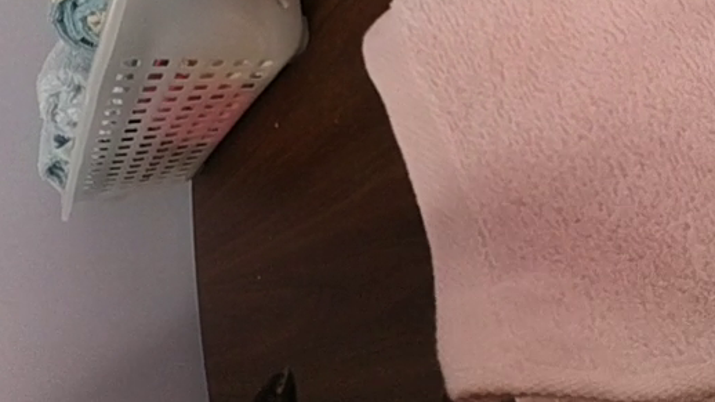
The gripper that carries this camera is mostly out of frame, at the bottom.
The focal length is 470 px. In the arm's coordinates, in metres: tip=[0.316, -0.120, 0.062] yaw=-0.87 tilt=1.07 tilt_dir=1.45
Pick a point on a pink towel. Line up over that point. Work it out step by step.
Pink towel: at (599, 115)
Going straight down, the gripper lands at: (480, 371)
Offset right in the picture ≈ 0.041 m
Offset up in the picture ≈ 0.064 m
Picture right, in the arm's axes = (cos(yaw), sin(yaw)) = (cos(-0.87), sin(-0.87)) = (0.645, -0.764)
Picture up, in the arm's axes = (-sin(yaw), cos(yaw)) = (0.764, 0.645)
Move = offset right * picture right + offset up * picture up = 0.041 * (0.645, -0.764) + 0.064 * (0.764, 0.645) = (0.075, 0.010) m
Target = tip + move = (0.316, -0.120) + (0.075, 0.010) = (0.391, -0.110) m
Length of the move = sqrt(0.075^2 + 0.010^2) = 0.076 m
Already lined up (within 0.02 m)? 0.076 >= 0.02, so no
